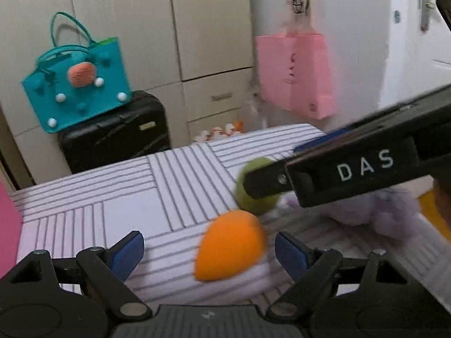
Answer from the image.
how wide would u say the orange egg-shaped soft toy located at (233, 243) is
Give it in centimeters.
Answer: 4.6
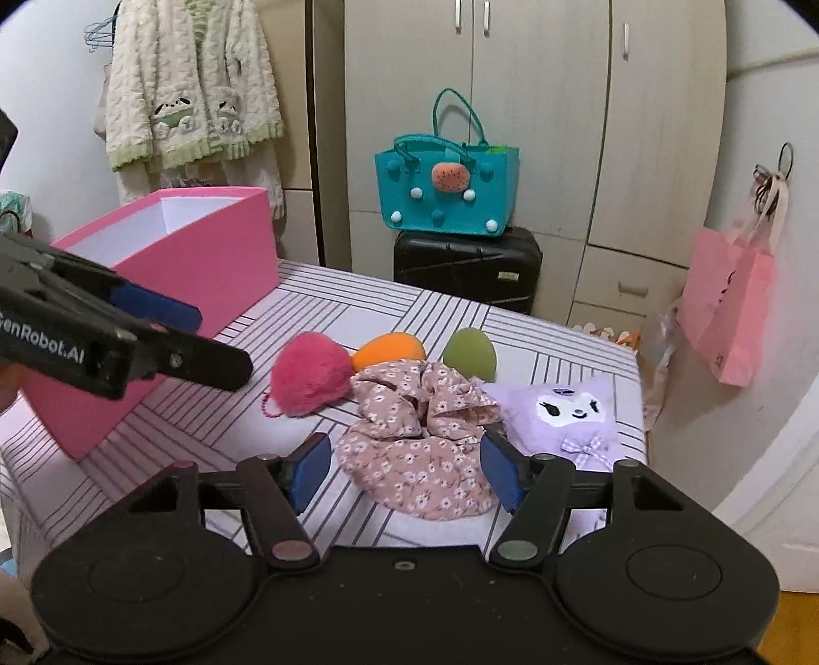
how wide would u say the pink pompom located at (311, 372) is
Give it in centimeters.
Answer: 5.7
